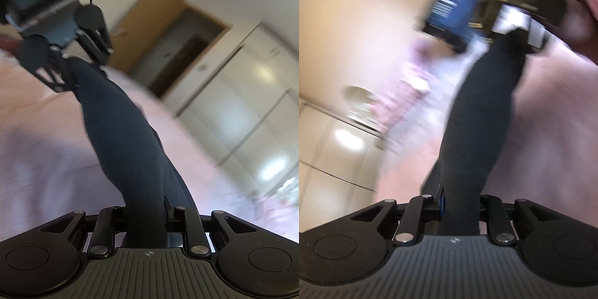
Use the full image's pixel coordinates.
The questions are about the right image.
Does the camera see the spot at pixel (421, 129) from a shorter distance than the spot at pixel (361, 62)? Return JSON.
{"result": true}

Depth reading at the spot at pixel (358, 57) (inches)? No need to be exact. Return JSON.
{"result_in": 57}

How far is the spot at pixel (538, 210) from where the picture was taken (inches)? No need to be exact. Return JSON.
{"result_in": 3}

